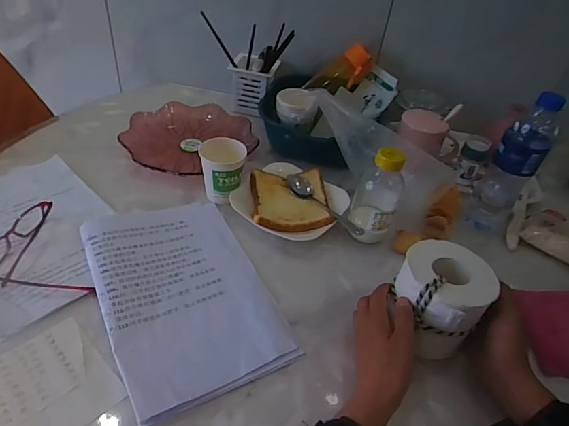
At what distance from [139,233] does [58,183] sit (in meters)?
0.17

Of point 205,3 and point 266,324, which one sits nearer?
point 266,324

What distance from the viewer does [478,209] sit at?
0.62m

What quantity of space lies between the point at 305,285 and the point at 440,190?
23.9 cm

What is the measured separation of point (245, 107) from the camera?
2.781 ft

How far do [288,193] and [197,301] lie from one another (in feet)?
0.77

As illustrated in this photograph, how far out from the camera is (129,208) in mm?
622

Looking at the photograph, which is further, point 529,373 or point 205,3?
point 205,3

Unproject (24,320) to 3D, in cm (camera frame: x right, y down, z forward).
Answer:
(-29.7, 12.3, 44.7)

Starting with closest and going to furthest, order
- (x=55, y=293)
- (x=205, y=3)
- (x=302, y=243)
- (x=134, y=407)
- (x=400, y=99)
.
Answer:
1. (x=134, y=407)
2. (x=55, y=293)
3. (x=302, y=243)
4. (x=400, y=99)
5. (x=205, y=3)

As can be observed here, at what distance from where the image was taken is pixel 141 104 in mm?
846

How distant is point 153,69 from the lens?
3.077 ft

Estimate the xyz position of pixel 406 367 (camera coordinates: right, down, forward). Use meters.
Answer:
(0.117, 0.148, 0.386)

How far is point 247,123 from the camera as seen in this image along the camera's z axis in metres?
0.78

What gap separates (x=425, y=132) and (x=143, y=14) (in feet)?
2.10

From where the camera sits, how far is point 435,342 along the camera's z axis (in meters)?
0.45

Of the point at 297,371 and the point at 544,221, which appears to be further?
the point at 544,221

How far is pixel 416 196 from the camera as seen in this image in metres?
0.61

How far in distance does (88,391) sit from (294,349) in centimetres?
22.2

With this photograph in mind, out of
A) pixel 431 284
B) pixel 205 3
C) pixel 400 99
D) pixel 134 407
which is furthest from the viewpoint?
pixel 205 3

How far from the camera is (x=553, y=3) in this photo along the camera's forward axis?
0.65 meters

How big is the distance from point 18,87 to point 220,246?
545 millimetres

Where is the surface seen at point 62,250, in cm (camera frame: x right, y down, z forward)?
(-29.6, 5.0, 52.6)
